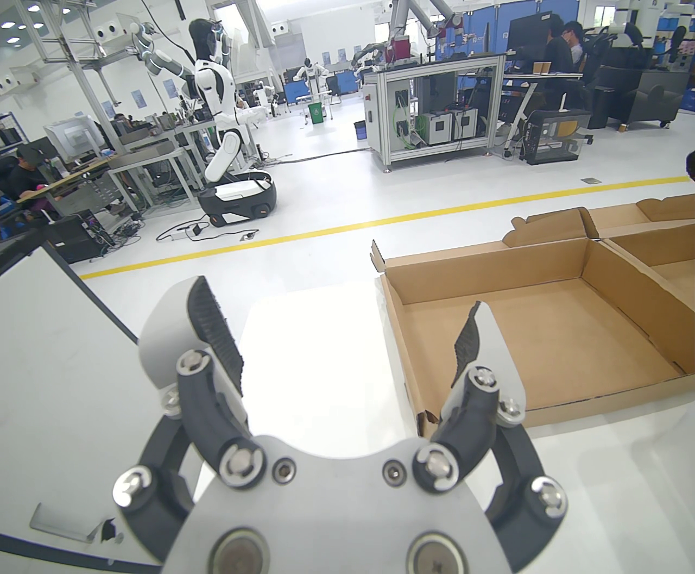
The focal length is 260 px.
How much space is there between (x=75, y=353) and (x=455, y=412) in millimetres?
575

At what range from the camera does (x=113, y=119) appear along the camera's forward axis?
325.4cm

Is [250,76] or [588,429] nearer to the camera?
[588,429]

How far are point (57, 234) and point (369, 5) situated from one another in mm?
5859

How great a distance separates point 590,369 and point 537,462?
1.037 feet

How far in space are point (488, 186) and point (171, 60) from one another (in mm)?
3303

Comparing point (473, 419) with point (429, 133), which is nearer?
point (473, 419)

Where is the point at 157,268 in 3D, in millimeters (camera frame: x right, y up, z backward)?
(-1504, 183, -2103)

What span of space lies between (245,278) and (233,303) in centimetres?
24.6

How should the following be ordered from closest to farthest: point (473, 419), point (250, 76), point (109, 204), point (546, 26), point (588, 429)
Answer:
1. point (473, 419)
2. point (588, 429)
3. point (546, 26)
4. point (109, 204)
5. point (250, 76)

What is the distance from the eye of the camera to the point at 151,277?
2.014 metres

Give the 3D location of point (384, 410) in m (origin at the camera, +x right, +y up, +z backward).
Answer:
(0.054, -0.141, -0.304)

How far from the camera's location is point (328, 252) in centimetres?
185.3

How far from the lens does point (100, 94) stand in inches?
123.81

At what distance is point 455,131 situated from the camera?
2.648 meters

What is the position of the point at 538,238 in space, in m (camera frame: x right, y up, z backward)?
(0.380, 0.099, -0.479)

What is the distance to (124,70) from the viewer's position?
11.774ft

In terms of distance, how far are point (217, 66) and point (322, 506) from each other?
2.695 meters

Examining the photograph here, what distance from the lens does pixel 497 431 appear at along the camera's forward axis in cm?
7.7

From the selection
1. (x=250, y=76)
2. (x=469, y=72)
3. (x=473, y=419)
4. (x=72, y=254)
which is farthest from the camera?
(x=250, y=76)

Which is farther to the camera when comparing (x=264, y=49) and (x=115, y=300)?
(x=264, y=49)

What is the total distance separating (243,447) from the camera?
0.207 feet

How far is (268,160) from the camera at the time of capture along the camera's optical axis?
12.707 ft
